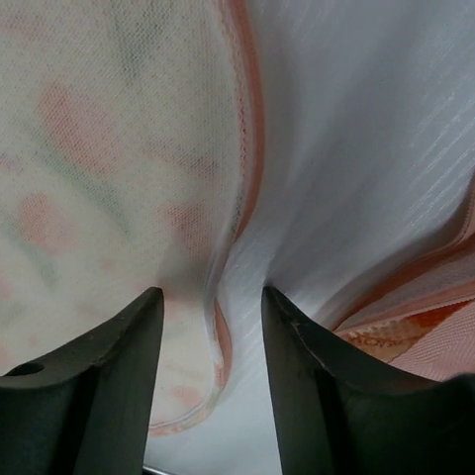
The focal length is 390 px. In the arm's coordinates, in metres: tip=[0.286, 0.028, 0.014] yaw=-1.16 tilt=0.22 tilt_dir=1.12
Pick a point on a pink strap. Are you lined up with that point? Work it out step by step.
Pink strap: pixel (459, 343)
Spot straight below the gripper: (211, 290)
Gap right in the image ≈ 0.080 m
Gap up in the image ≈ 0.015 m (measured in the arm's xy plane; from this camera angle, the point appears below the landing spot)
Image right, in the arm's axes = (cos(yaw), sin(yaw)) = (cos(-1.16), sin(-1.16)) = (0.399, -0.917)
Image up, in the arm's axes = (-sin(yaw), cos(yaw)) = (0.917, 0.399)
Move = gap right × image right + gap up × image up = 0.080 × (0.399, -0.917) + 0.015 × (0.917, 0.399) = (0.046, -0.067) m
New position = tip + move = (0.286, 0.028) + (0.046, -0.067) = (0.332, -0.039) m
Length of the move = √(0.046² + (-0.067)²) = 0.081 m
Lined up (within 0.02 m)? 0.081 ≥ 0.02, so no
